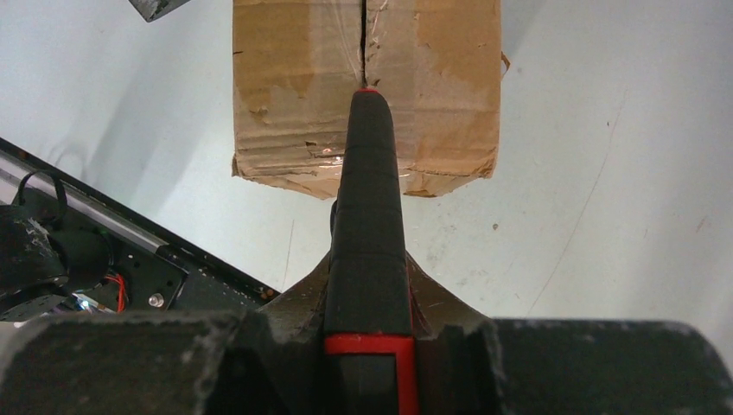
The box seen at (433, 86) lies at a distance from pixel (640, 137) of about 12.6 in.
From where the picture was taken, the box seen at (433, 86) is about 7.0 in away.
Pixel (640, 137) has a depth from the camera of 15.0 in.
The range offset of pixel (147, 194) beyond pixel (347, 55) is 8.5 in.
